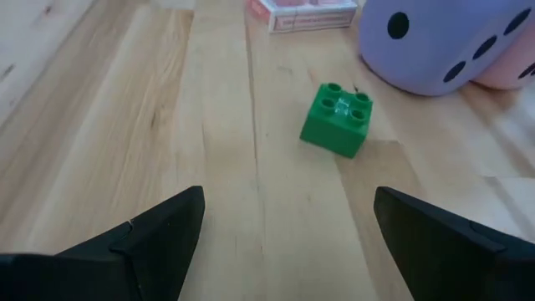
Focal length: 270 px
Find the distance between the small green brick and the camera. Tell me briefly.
Roughly 143 millimetres from the viewpoint.
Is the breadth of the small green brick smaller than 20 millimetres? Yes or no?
no
